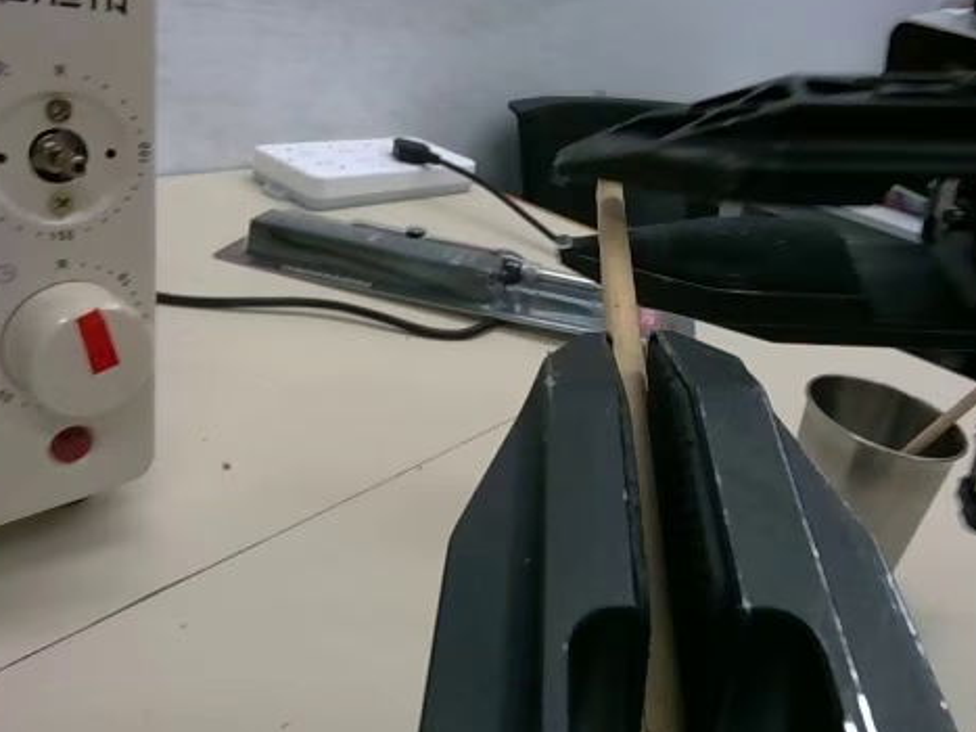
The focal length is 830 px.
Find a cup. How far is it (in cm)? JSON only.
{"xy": [845, 444], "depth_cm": 31.0}
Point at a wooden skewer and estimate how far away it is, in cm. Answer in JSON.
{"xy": [663, 705], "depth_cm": 6.8}
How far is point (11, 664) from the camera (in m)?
0.235
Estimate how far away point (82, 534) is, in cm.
28.3
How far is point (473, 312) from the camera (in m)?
0.522
